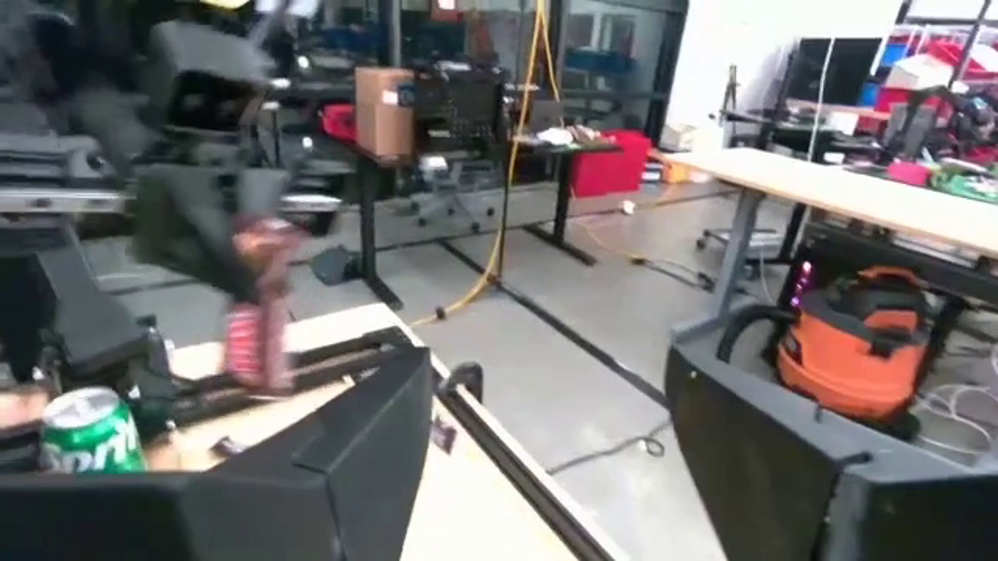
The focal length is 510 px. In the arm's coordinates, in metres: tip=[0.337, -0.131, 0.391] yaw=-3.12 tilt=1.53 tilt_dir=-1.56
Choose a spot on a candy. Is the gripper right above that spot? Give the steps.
Candy: at (258, 314)
Where the gripper would land: below the picture
Error right in the picture ≈ -0.133 m
Error up in the picture ≈ 0.134 m
Picture right, in the arm's axes = (cos(yaw), sin(yaw)) = (cos(-3.12), sin(-3.12)) = (-1.000, -0.022)
Picture up, in the arm's axes = (-sin(yaw), cos(yaw)) = (0.022, -1.000)
Move = error right * picture right + error up * picture up = -0.133 * (-1.000, -0.022) + 0.134 * (0.022, -1.000) = (0.136, -0.131) m
Target = tip + move = (0.337, -0.131) + (0.136, -0.131) = (0.473, -0.262) m
Distance to move = sqrt(0.136^2 + (-0.131)^2) = 0.189 m
Lined up (within 0.02 m)? 0.189 >= 0.02, so no
